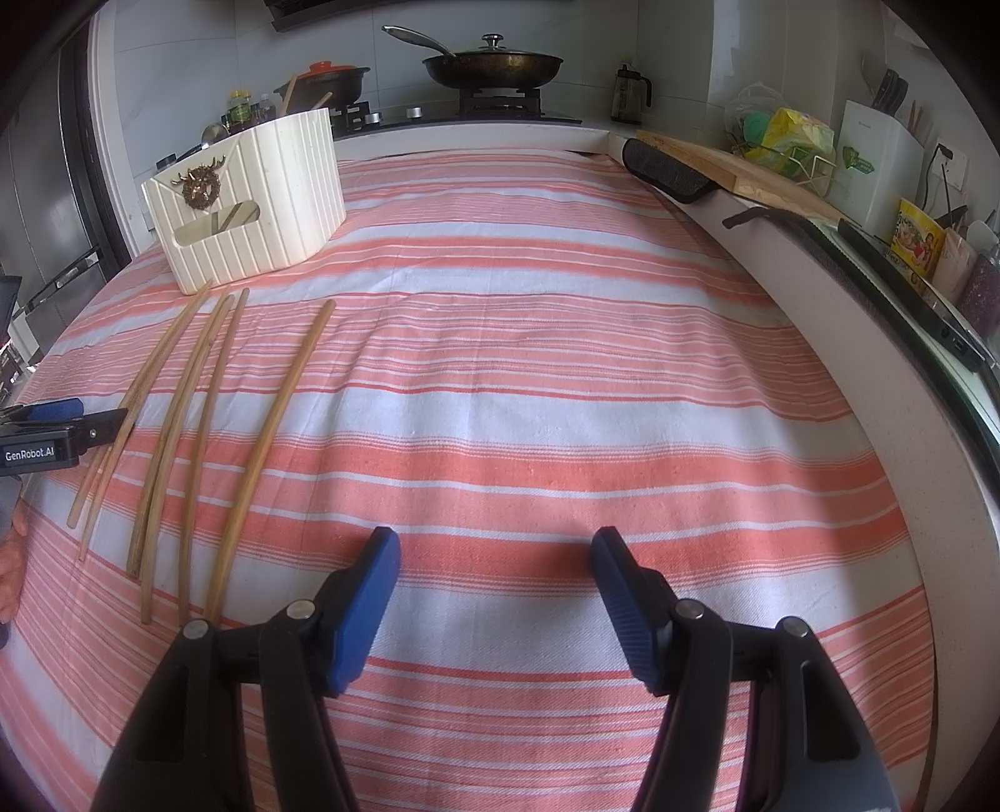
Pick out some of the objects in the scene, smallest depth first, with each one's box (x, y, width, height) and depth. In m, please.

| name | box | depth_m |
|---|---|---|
| wooden chopstick | [178, 288, 71, 338] | 0.123 |
| white knife holder | [142, 109, 204, 185] | 0.209 |
| wooden cutting board | [636, 131, 208, 92] | 0.215 |
| gas stove | [330, 89, 252, 50] | 0.666 |

